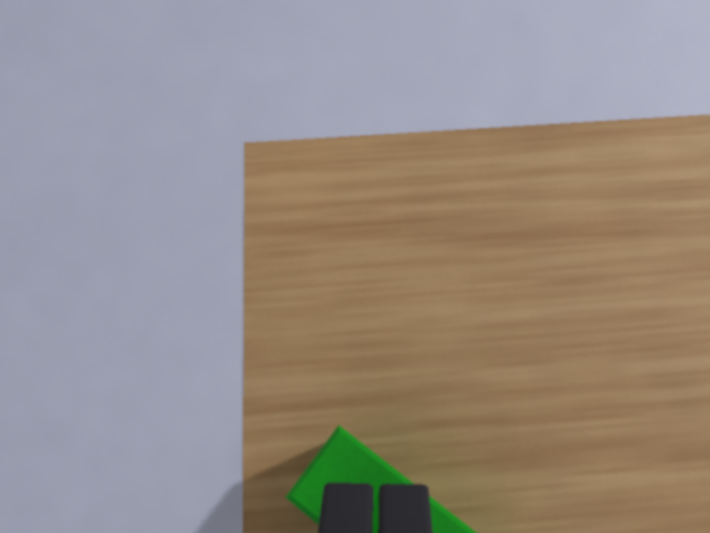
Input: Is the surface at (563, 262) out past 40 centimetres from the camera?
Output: no
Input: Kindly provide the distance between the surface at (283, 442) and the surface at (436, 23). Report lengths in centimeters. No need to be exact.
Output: 13 centimetres
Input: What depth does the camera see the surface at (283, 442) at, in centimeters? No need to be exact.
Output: 15 centimetres
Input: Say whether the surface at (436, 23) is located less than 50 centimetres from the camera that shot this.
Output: yes
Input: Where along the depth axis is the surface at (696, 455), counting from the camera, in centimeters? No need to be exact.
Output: 15 centimetres
